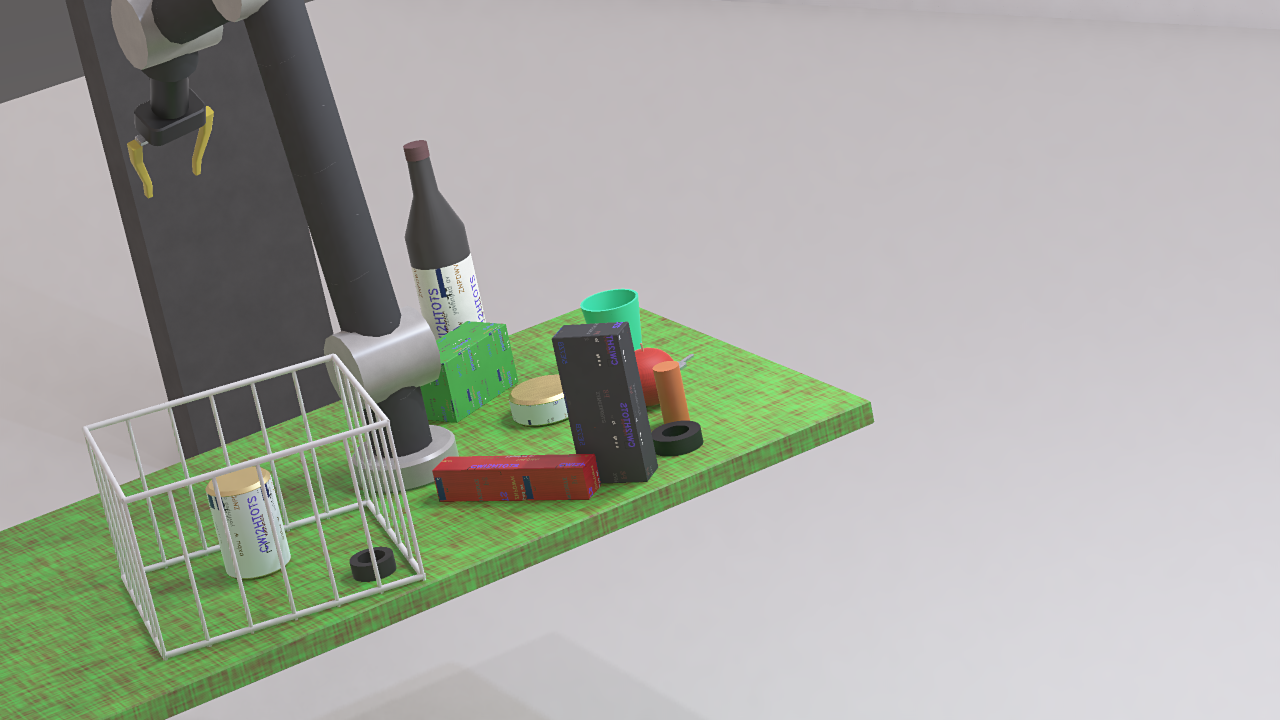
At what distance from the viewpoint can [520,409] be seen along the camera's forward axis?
422.4 centimetres

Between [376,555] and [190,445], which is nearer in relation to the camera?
[376,555]

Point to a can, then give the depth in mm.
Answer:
(538, 402), 4211 mm

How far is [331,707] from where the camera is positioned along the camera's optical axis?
5089 mm

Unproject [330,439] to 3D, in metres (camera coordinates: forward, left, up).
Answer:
(3.786, 0.331, -0.085)

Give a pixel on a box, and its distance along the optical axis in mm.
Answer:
(470,371), 4304 mm

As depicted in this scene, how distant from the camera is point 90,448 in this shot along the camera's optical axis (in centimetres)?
397.1

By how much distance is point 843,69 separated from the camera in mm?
7540

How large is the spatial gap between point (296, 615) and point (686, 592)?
4.794 ft

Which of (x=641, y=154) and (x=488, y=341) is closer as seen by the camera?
(x=488, y=341)

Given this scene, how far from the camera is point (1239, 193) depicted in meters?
6.36

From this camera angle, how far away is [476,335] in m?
4.33

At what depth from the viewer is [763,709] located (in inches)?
189.89

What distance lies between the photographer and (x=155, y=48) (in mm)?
4234

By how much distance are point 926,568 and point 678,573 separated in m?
0.39

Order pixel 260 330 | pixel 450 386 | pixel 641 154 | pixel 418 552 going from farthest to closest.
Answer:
pixel 641 154
pixel 260 330
pixel 450 386
pixel 418 552

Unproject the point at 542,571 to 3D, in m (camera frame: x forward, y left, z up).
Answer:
(5.394, 0.148, -0.322)

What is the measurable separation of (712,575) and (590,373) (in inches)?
52.55

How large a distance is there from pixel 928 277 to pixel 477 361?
81.93 inches
